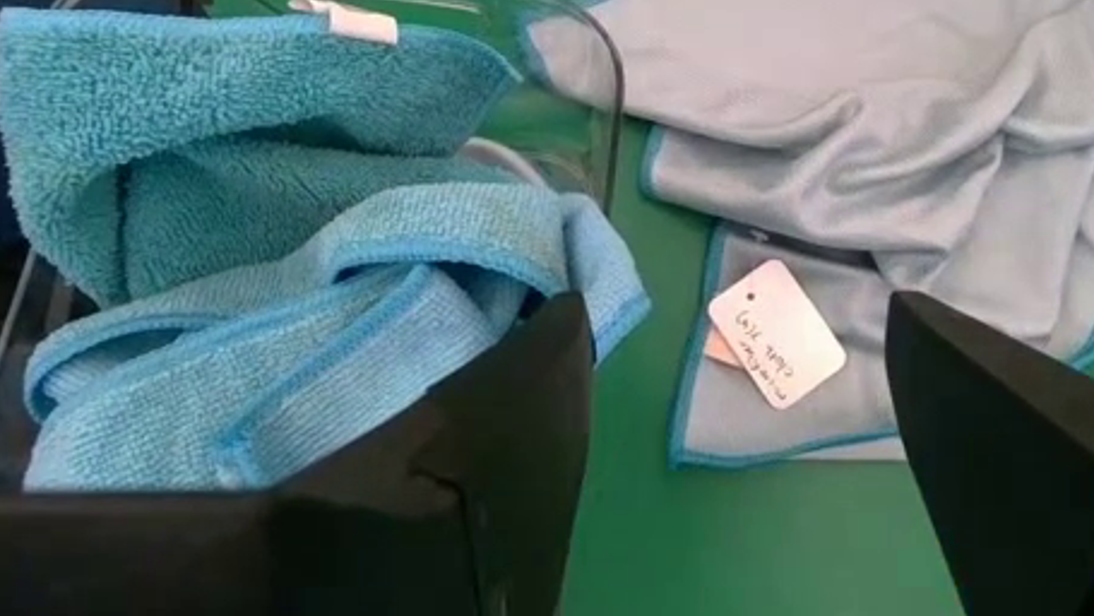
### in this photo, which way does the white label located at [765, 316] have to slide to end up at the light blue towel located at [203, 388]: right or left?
left

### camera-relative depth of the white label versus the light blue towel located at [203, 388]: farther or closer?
farther

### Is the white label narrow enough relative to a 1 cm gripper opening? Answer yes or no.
No

